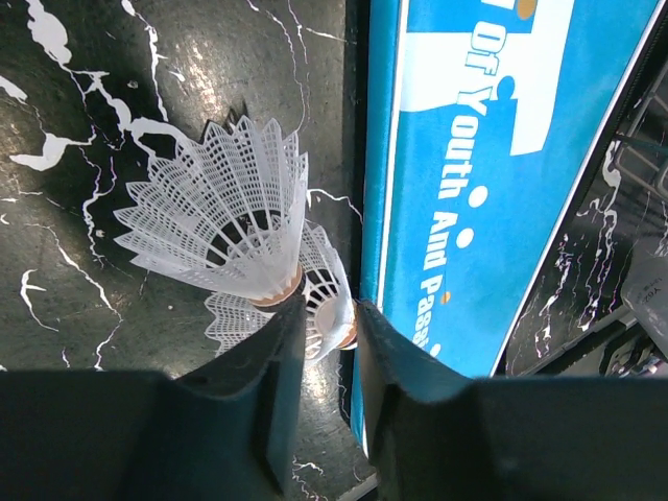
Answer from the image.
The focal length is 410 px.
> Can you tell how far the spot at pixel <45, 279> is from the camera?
5.6 in.
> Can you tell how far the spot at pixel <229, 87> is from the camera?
5.6 in.
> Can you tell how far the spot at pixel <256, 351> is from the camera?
3.6 in.
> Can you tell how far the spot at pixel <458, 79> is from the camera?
6.7 in.
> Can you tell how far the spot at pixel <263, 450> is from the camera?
2.5 in.
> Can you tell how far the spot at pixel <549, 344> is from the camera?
14.7 in.
